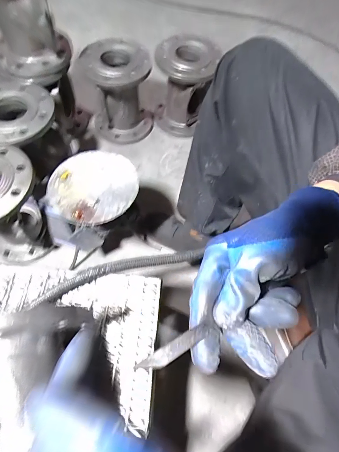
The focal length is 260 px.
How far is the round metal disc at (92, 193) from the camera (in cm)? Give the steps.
Endpoints: (46, 189), (139, 189)
True span ≈ 18.1 cm
Span in pixels = 139 − 46 = 93 px
Distance = focal length × true span / span in pixels = 260 × 18.1 / 93 = 50.6 cm
